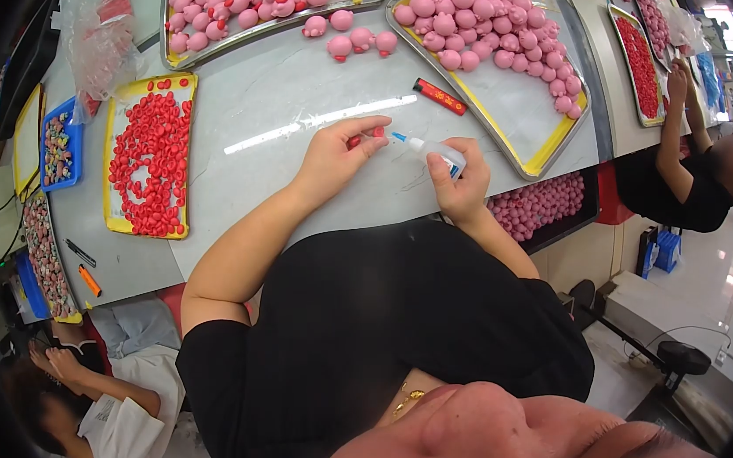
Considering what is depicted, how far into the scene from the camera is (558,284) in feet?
5.018

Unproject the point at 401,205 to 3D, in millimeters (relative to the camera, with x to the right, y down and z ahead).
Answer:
(48, -33, 373)

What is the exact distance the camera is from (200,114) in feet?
1.000

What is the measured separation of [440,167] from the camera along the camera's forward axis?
0.885 ft

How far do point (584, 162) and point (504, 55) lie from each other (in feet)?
0.890

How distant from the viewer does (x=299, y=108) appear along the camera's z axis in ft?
1.049

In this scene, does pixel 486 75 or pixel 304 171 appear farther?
pixel 486 75

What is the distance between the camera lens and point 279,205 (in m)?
0.294

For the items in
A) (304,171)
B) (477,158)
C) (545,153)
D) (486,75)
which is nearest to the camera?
(477,158)

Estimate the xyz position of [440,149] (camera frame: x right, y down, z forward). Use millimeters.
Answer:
(79, -85, 273)

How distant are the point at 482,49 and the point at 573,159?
273 mm

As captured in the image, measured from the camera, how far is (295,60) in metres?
0.304

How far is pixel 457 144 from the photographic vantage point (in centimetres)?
26.6

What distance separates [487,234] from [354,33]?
1.052 feet

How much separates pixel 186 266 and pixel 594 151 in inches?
30.76

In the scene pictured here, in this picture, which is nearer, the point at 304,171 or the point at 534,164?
the point at 304,171

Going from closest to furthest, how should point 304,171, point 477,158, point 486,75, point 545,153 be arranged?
point 477,158
point 304,171
point 486,75
point 545,153

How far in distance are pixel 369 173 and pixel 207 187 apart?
0.233m

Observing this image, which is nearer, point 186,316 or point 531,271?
point 186,316

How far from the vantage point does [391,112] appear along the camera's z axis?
33.7 centimetres

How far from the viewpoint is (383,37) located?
28.6cm

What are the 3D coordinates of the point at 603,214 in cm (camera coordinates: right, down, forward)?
(108.2, -5.8, 87.4)

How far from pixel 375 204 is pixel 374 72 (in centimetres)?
18.4
